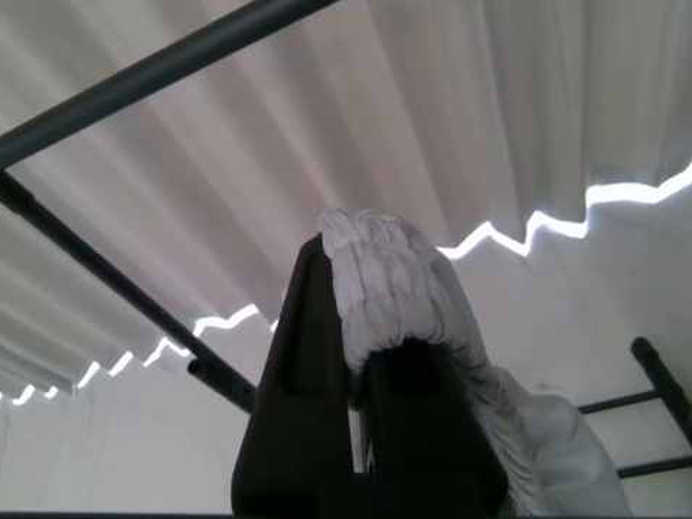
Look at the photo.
Which object, pixel (43, 388) or pixel (270, 117), has more distance to the camera?
Pixel (43, 388).
How far into the scene is pixel (189, 270), counting from the camera (meters)?
1.38 m.
Is the gap between the camera and pixel (555, 348) smaller than 0.5 m? True or false?
False.
At what distance from the camera does pixel (5, 193) appear (meters)?
0.40 m.
